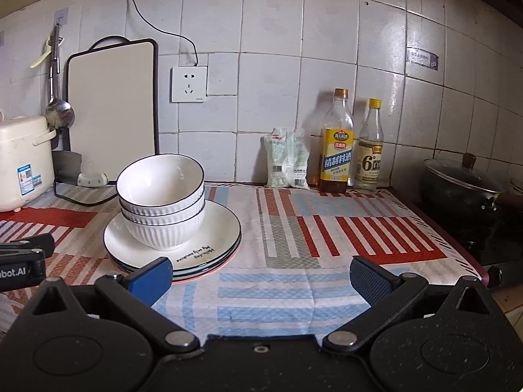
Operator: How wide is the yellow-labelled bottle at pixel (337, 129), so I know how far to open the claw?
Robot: 8.2 cm
